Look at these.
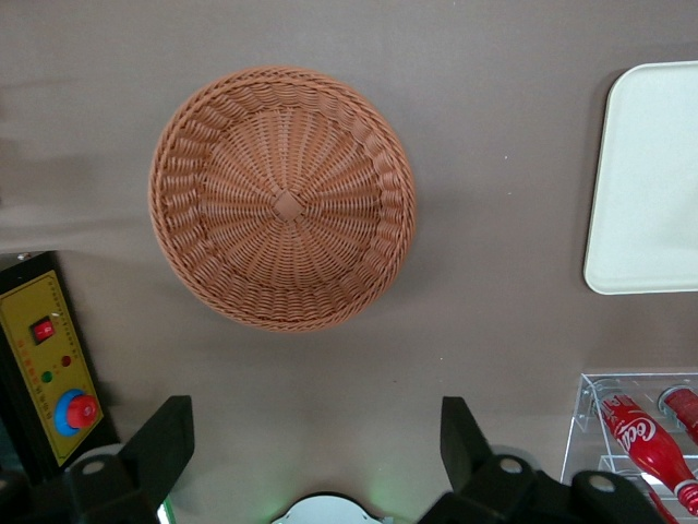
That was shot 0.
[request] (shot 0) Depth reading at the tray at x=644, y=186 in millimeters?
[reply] about 496 mm
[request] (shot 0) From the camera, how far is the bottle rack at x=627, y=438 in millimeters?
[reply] about 503 mm
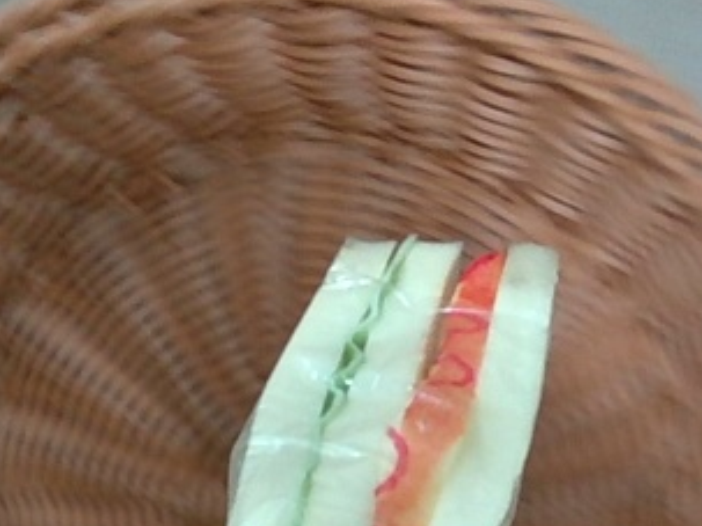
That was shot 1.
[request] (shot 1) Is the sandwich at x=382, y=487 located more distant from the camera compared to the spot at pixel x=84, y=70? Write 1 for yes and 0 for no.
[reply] 0
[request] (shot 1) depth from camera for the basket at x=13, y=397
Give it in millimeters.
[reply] about 281 mm
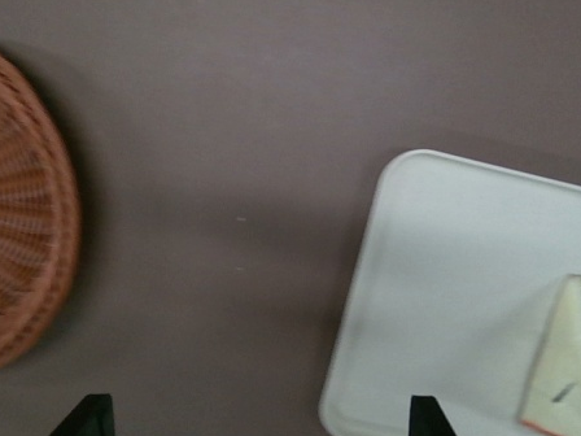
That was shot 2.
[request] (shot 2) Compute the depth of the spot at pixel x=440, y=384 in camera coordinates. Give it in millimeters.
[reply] about 439 mm
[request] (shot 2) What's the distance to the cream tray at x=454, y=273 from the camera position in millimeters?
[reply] about 420 mm
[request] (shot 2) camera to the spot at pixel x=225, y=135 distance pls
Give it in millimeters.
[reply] about 413 mm
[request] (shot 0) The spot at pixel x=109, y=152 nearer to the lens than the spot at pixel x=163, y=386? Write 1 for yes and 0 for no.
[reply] 1
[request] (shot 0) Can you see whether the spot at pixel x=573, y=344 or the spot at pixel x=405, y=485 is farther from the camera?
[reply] the spot at pixel x=405, y=485
